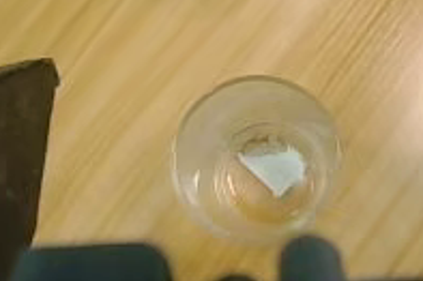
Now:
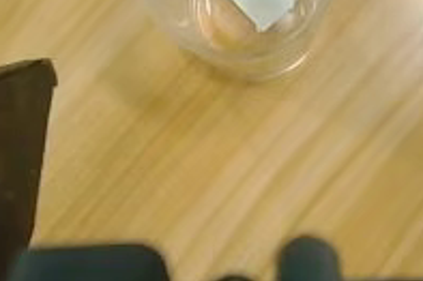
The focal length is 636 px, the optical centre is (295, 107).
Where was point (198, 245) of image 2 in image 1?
out of view
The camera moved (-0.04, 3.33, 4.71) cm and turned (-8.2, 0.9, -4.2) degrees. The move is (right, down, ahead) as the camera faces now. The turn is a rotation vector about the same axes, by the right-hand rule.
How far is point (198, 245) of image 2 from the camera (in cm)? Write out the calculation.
Same point in image 1: out of view, so can't triangulate
Depth ≈ 28.9 cm
